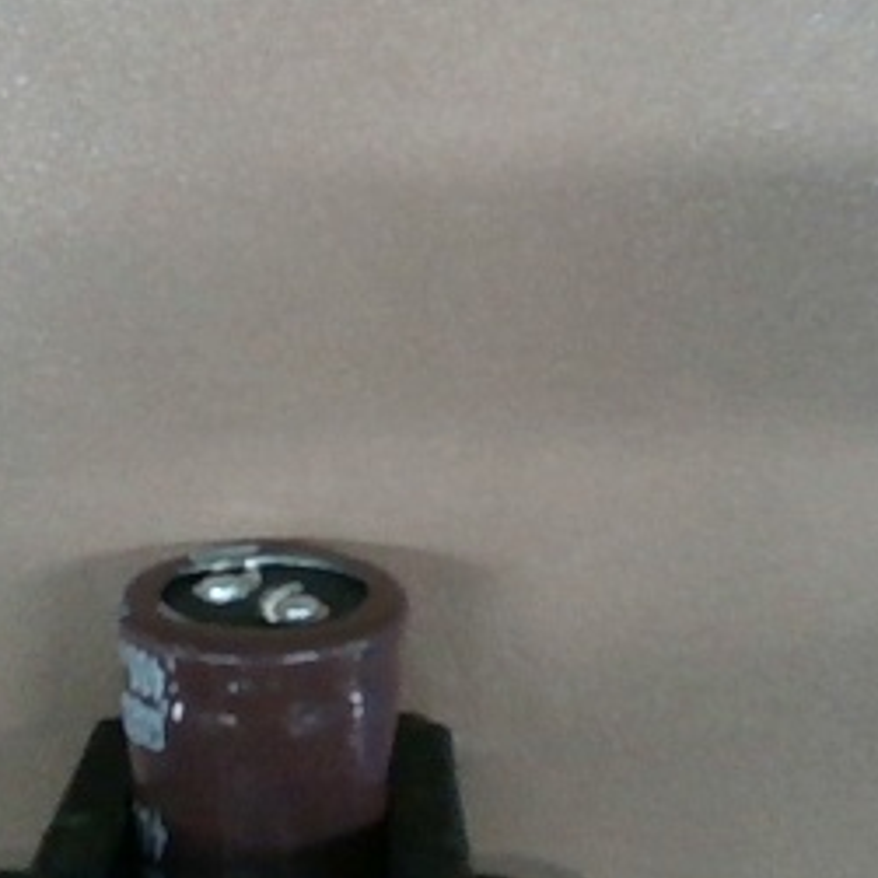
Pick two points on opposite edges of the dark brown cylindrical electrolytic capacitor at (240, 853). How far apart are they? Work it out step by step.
Real size ~ 2.3 cm
Endpoints: (145, 853), (383, 853)
Size in pixels = 383 - 145 = 238 px
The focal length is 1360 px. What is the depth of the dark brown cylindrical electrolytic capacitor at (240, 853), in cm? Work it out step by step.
Depth = focal length * real size / size in pixels = 1360 * 2.3 / 238 = 13.1 cm
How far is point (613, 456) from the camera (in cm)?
15.5
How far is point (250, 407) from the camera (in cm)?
15.6
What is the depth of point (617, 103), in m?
0.150
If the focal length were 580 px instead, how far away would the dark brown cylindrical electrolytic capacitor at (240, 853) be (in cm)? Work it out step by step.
Depth = focal length * real size / size in pixels = 580 * 2.3 / 238 = 5.6 cm
